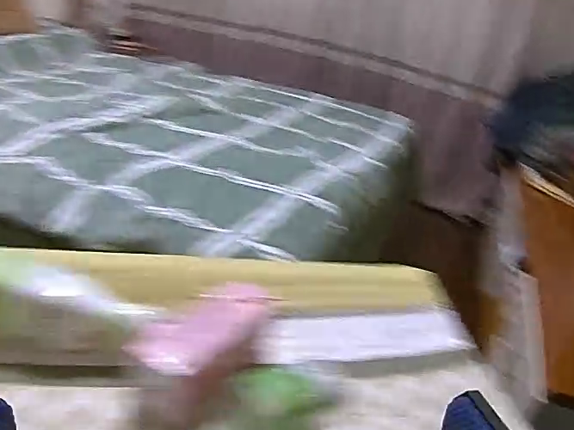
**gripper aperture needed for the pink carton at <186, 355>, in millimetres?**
60 millimetres

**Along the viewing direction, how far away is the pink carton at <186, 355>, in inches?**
13.5 inches

